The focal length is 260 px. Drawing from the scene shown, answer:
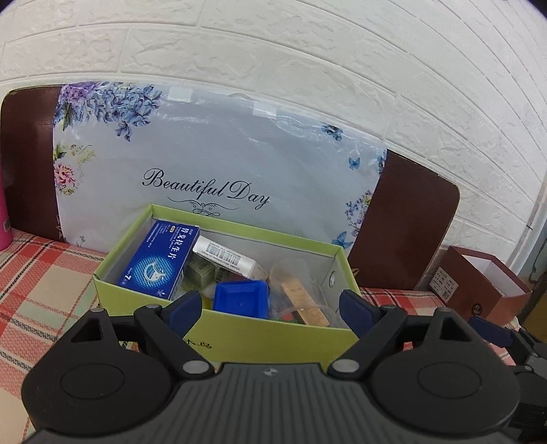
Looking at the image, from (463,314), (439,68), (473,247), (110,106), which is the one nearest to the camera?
(110,106)

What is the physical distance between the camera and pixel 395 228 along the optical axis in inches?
15.65

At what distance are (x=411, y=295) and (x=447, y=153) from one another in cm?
28.6

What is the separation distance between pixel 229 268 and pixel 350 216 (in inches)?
8.47

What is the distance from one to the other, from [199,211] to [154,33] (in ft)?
0.856

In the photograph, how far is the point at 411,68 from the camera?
0.941ft

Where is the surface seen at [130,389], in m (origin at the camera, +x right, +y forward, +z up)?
(-0.034, 0.046, -0.038)

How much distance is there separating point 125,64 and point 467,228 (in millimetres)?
719

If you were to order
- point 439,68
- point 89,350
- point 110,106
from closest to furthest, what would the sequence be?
point 89,350, point 110,106, point 439,68

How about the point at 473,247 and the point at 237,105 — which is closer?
the point at 237,105

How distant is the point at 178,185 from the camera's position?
0.316 m

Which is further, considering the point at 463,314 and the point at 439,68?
the point at 463,314

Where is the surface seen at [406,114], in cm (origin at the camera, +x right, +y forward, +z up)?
(21.3, 32.5, 18.2)

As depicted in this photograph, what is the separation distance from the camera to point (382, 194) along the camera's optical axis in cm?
36.3

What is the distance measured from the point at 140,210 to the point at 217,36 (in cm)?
25.9

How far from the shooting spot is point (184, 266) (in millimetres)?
247

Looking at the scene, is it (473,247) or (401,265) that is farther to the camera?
(473,247)

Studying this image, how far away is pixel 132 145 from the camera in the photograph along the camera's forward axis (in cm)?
27.9

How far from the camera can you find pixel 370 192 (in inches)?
14.19

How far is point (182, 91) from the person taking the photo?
26.3 cm

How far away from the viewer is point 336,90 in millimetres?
302

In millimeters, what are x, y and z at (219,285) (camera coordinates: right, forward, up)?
(-51, 254, -56)

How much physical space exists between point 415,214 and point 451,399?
16.39 inches
